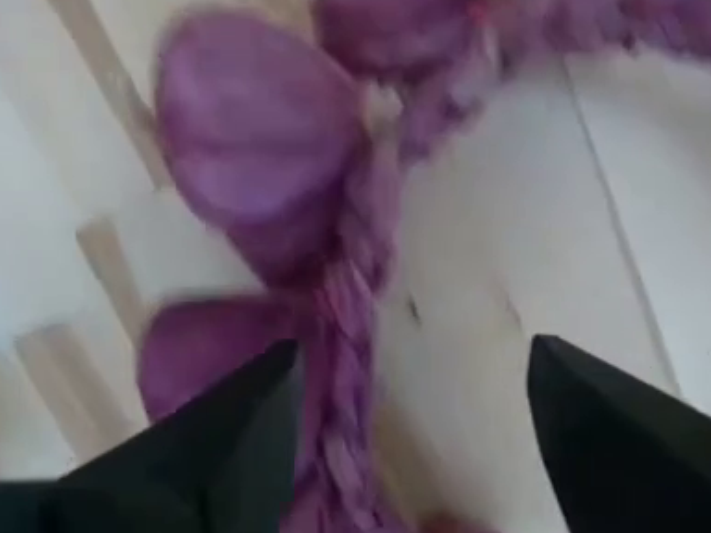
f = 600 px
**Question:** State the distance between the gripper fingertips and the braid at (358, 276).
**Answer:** The gap is 2.2 inches.

